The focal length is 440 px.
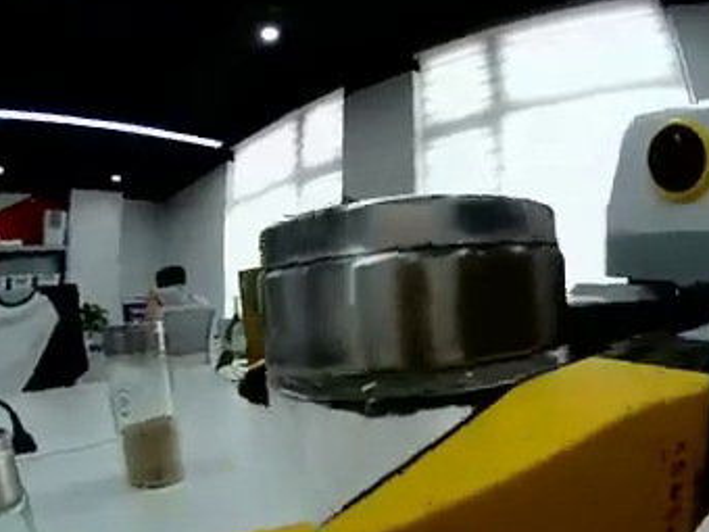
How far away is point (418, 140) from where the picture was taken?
280.7 cm

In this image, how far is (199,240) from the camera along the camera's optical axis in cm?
475.3

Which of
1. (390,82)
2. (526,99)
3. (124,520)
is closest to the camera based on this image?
(124,520)

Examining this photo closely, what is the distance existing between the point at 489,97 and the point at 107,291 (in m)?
4.376

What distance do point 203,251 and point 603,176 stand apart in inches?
156.73

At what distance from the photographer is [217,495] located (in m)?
0.268

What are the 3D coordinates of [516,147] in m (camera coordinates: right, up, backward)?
(0.901, 0.716, -2.366)

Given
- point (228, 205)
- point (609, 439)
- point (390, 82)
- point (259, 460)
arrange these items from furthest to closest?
1. point (228, 205)
2. point (390, 82)
3. point (259, 460)
4. point (609, 439)

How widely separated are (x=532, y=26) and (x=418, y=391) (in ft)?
9.638

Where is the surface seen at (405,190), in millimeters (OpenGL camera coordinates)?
(320, 492, -2826)

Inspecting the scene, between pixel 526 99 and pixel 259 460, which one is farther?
pixel 526 99

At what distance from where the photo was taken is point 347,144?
323.7cm

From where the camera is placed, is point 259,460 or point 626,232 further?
point 259,460

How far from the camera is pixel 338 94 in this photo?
339.8 cm

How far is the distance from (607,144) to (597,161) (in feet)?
0.372

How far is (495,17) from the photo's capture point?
96.62 inches

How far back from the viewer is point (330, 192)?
337.5cm

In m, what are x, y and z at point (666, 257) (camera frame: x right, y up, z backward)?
(0.096, 0.006, -0.112)

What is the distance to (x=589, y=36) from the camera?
2.077 m

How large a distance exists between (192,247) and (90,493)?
16.044 ft

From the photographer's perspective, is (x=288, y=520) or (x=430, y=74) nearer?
(x=288, y=520)

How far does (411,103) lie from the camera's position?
9.382ft

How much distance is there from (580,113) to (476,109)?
665 mm
